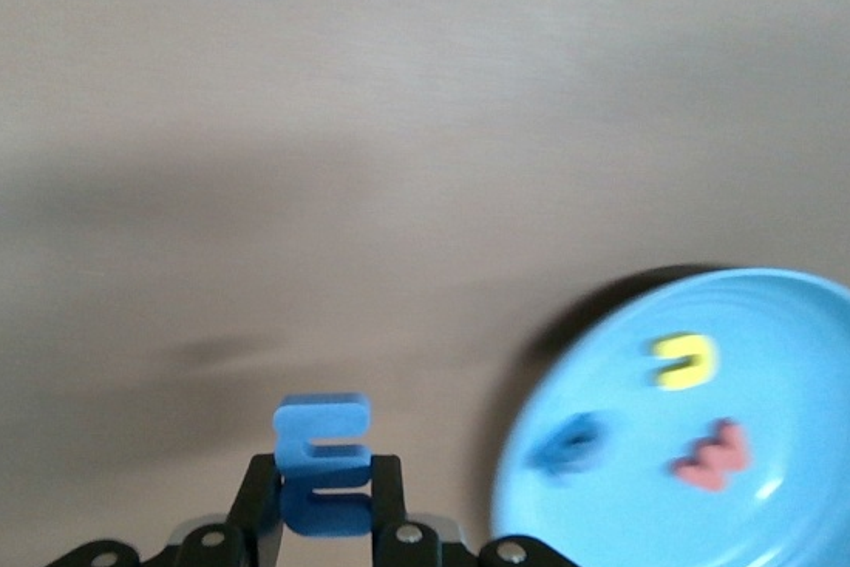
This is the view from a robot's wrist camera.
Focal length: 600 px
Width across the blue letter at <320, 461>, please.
About 0.9 inches.

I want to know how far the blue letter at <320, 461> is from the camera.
About 5.8 inches.

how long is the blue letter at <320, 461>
About 1.4 inches.

